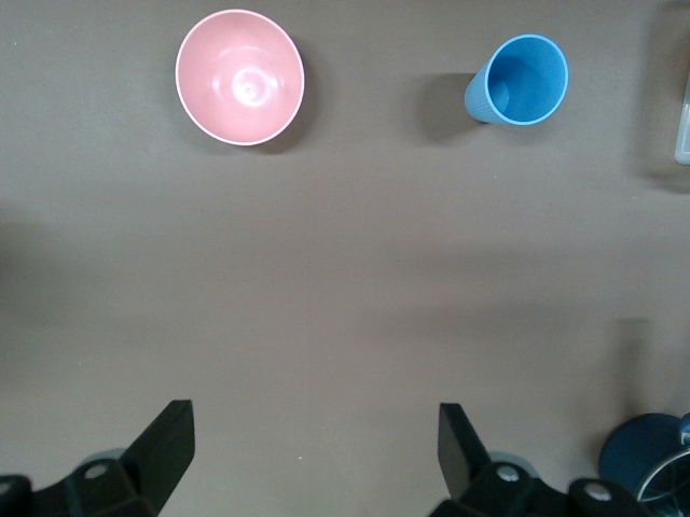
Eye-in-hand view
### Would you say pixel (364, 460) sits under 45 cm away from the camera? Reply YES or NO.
NO

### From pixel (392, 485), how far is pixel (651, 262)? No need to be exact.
47 cm

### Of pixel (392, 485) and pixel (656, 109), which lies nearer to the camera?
pixel (656, 109)

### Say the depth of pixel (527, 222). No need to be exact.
53 cm

